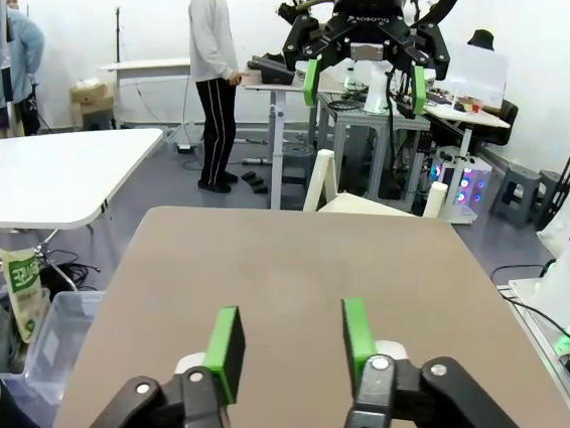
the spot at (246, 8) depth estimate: 305.4 cm
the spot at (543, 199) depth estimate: 236.3 cm
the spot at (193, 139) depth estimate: 339.7 cm
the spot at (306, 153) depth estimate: 249.9 cm
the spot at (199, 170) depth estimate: 298.4 cm
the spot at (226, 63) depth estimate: 194.5 cm
